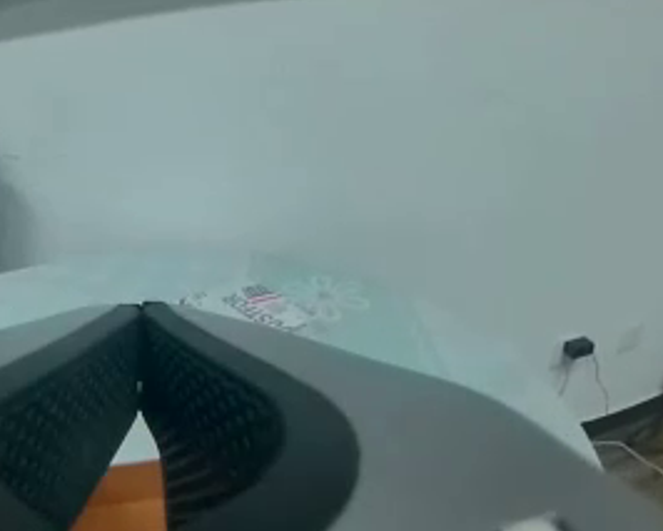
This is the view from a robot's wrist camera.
what is distance of point (265, 173) to the camera
Answer: 32.7 inches.
Q: distance between point (120, 81) and point (265, 173)?
Answer: 16.1 inches.
Not the pixel distance, the real one: how far is point (68, 215) from point (410, 205)?
Answer: 32.7 inches.
Compute the norm of the vector from point (235, 285) to point (11, 315).
Answer: 15.2 inches.
How far does point (235, 285) lie from the point of view of this shot?
Answer: 25.4 inches.
Need depth of point (68, 215) from the camera.
Answer: 31.6 inches.
